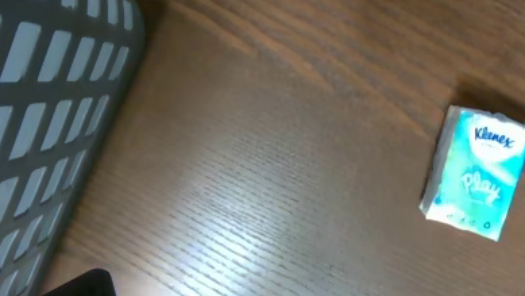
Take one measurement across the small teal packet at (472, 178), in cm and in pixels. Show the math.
Actual size ~ 7.5 cm
Edges: (457, 226), (494, 113)
Size in the image = sqrt((494 - 457)**2 + (226 - 113)**2) = 119 px
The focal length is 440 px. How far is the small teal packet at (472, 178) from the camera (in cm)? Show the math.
Depth = focal length * actual size / size in the image = 440 * 7.5 / 119 = 27.7 cm
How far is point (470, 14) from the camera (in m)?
0.296
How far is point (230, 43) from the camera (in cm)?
30.5
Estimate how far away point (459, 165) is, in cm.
27.4
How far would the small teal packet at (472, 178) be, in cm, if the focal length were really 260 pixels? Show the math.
Depth = focal length * actual size / size in the image = 260 * 7.5 / 119 = 16.4 cm
